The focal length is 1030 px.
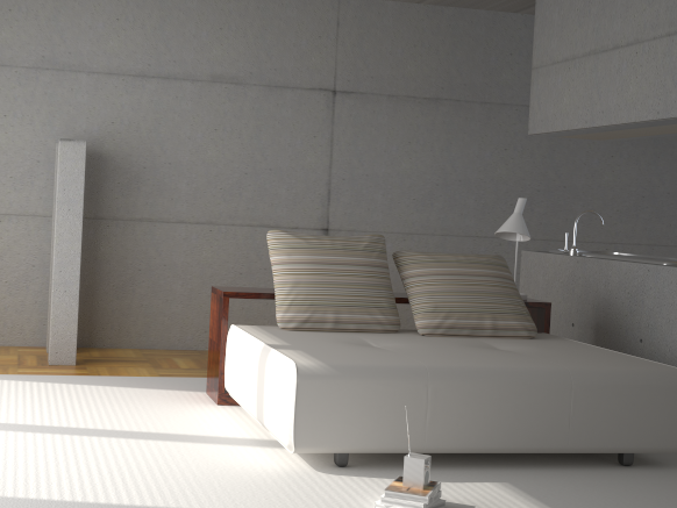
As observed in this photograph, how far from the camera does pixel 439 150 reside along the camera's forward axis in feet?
30.7

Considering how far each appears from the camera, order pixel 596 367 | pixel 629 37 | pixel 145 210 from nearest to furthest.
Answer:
1. pixel 596 367
2. pixel 629 37
3. pixel 145 210

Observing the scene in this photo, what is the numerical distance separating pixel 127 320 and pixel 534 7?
4.50m

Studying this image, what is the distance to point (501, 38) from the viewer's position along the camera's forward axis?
31.1 feet

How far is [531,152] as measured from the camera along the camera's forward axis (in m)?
9.64

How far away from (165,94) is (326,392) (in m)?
4.39

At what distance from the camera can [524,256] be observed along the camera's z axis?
8.63 meters

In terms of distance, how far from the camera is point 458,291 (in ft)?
21.5

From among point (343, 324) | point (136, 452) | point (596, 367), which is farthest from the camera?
point (343, 324)

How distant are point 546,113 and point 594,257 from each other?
1299mm

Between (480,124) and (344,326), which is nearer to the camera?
(344,326)

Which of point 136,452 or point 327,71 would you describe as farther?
point 327,71

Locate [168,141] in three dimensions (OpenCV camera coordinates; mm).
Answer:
(-1444, -958, 8616)

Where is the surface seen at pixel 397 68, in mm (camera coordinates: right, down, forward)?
(517, -1657, 9205)

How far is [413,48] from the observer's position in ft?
30.3

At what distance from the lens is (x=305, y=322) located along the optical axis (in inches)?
245

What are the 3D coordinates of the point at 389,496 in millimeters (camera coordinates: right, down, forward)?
(208, 1018, 4378)

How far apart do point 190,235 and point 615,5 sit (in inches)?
150

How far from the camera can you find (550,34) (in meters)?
8.34

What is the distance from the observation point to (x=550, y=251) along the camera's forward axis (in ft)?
27.7

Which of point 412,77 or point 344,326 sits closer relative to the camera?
point 344,326

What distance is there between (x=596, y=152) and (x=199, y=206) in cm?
378

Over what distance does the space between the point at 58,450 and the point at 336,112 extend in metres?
4.82
